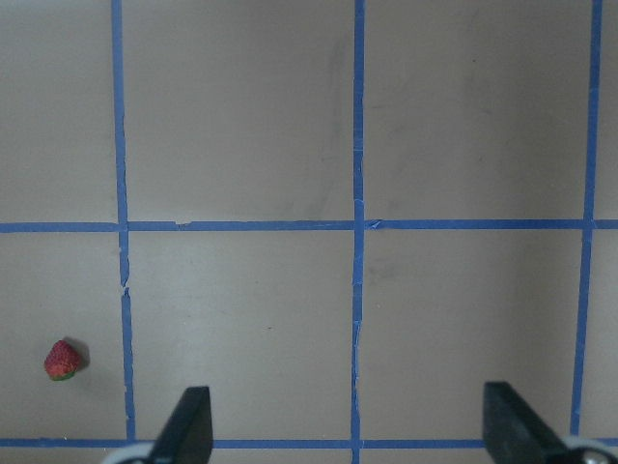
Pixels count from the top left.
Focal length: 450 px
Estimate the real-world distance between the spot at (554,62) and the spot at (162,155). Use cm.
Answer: 40.4 centimeters.
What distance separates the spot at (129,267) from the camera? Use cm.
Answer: 46.5 centimeters.
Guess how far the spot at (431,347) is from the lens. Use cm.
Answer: 47.2 centimeters.
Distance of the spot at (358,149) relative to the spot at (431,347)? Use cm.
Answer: 22.0 centimeters.
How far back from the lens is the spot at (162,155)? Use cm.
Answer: 45.5 centimeters.
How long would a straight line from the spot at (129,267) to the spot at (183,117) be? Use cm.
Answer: 16.4 centimeters.
